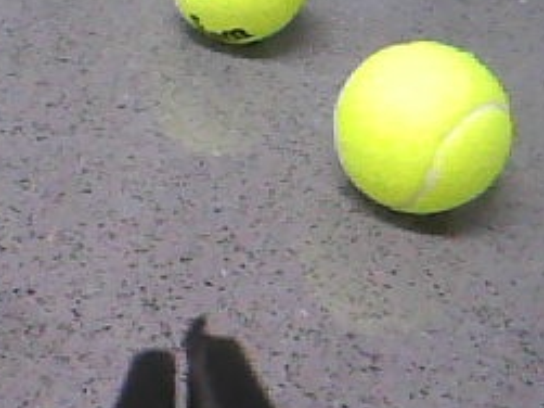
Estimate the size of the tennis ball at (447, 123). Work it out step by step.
Real size ~ 6.4 cm
Endpoints: (337, 140), (508, 114)
Size in pixels = sqrt((508 - 337)**2 + (140 - 114)**2) = 173 px
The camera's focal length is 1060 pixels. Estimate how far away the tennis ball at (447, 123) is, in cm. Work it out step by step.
Depth = focal length * real size / size in pixels = 1060 * 6.4 / 173 = 39.2 cm
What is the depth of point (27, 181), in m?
0.41
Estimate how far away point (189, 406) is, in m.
0.10
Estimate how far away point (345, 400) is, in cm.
33.7
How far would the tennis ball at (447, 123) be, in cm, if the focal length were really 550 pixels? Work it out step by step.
Depth = focal length * real size / size in pixels = 550 * 6.4 / 173 = 20.3 cm
